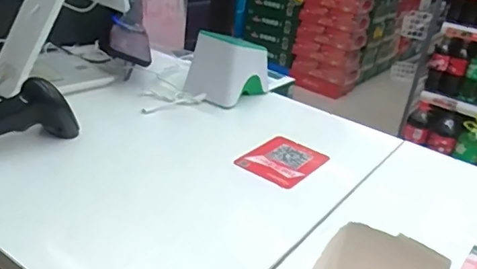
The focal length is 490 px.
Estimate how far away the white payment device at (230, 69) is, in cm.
83.3
